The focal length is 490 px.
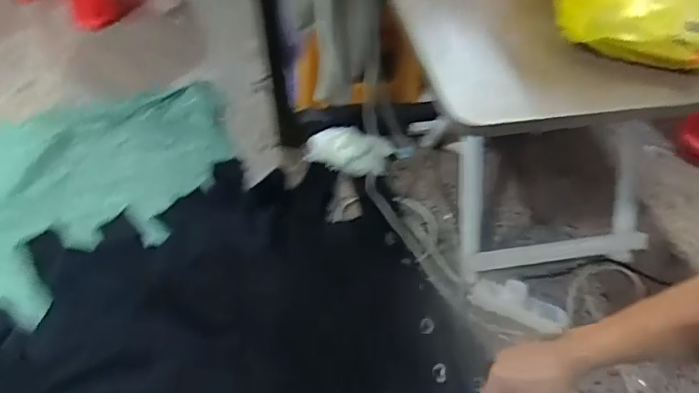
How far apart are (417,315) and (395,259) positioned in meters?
0.108

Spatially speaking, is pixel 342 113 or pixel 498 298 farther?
pixel 342 113

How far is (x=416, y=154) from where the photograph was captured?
1139 mm

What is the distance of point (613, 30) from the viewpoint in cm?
50.1

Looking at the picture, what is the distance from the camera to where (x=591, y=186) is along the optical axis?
991mm

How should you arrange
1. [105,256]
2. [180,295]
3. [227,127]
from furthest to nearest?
[227,127] > [105,256] > [180,295]

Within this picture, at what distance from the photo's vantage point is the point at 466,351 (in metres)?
0.846

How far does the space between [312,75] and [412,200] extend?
430 millimetres

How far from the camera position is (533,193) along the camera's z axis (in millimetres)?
971

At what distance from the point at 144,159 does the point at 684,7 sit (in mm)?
1113

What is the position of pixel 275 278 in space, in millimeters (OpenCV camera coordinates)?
(-130, 144, 861)

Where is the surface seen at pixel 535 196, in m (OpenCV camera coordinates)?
(0.370, 0.001, 0.975)

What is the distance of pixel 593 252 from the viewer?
934 mm

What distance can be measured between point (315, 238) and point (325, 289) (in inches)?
3.65

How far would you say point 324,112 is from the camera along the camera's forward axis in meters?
1.075

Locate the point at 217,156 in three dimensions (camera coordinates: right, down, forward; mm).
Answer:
(-321, -97, 1193)

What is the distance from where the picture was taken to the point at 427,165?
112.9 cm

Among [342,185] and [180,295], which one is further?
[342,185]

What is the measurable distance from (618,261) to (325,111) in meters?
0.662

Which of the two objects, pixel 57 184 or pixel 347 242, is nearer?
pixel 347 242

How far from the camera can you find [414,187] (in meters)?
1.105

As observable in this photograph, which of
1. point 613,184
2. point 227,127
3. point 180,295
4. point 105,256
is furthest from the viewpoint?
point 227,127

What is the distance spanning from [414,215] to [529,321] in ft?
1.002
